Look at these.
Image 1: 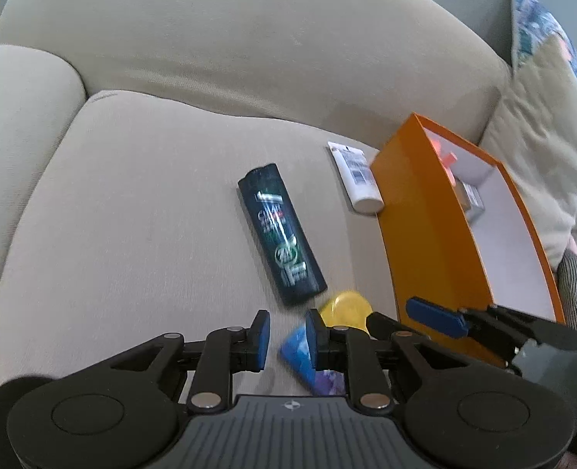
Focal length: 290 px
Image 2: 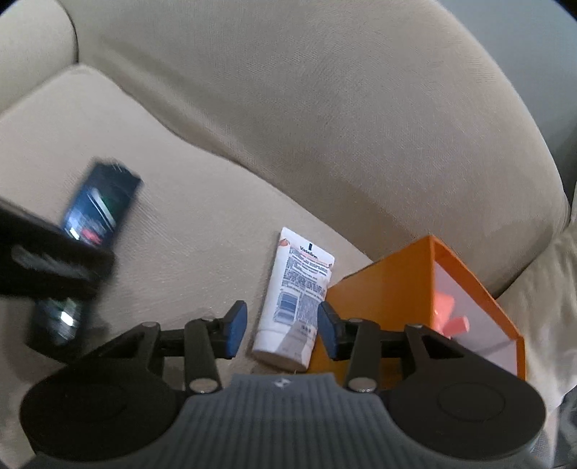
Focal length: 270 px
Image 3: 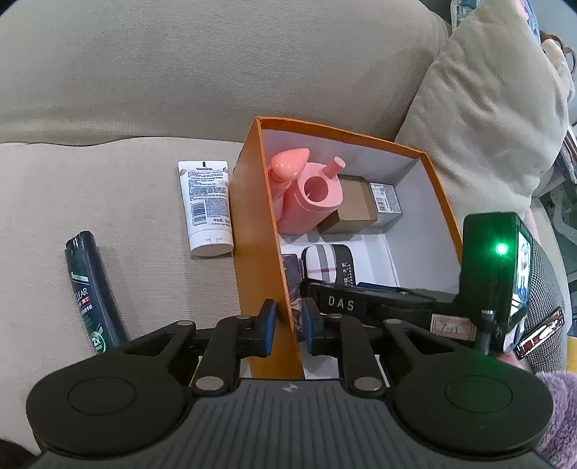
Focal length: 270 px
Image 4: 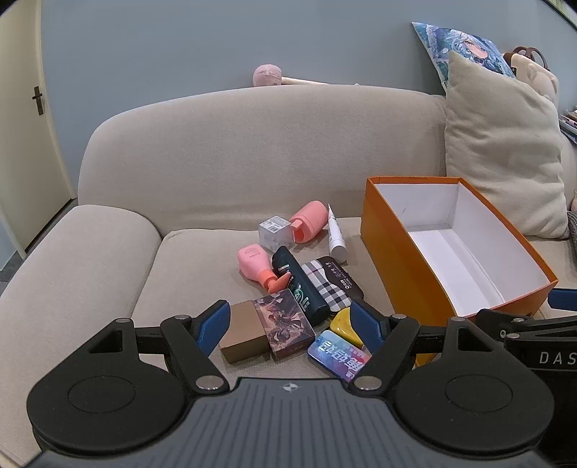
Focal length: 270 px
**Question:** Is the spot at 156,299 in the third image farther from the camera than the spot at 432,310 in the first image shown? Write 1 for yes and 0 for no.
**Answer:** 1

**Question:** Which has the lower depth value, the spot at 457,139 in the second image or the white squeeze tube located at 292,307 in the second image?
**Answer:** The white squeeze tube located at 292,307 in the second image.

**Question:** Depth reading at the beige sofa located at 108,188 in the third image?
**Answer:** 0.220 metres.

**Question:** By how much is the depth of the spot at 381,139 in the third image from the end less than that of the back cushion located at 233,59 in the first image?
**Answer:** 0.098 metres.

